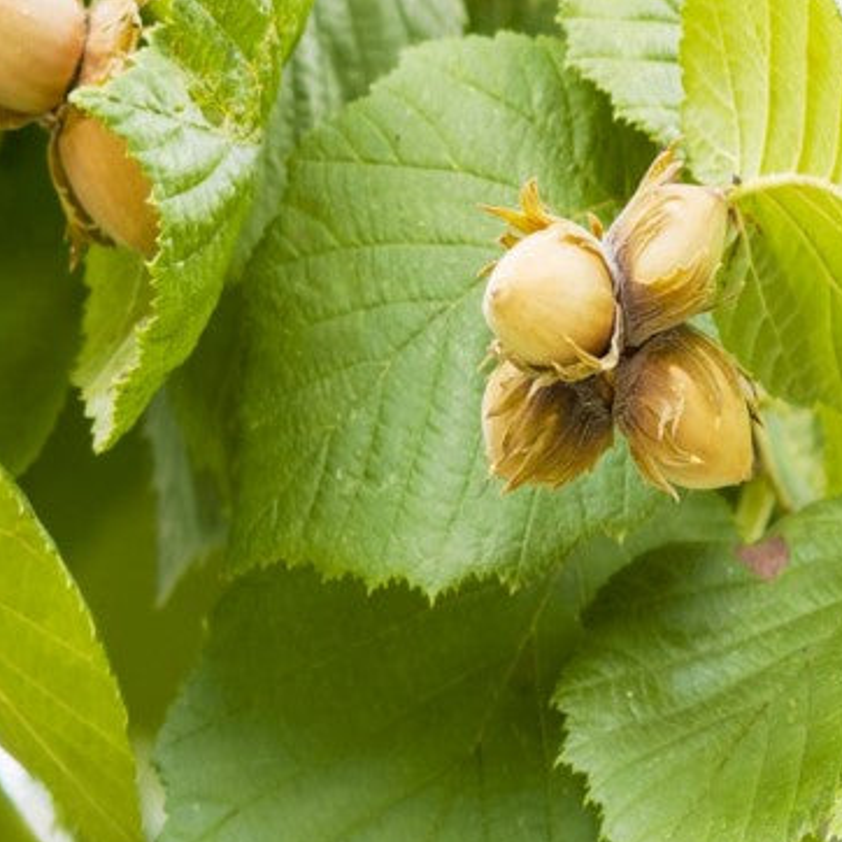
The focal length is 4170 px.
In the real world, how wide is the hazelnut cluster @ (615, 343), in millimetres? That'd be about 35 millimetres.
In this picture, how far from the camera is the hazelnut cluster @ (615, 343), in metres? It's 0.461 metres away.
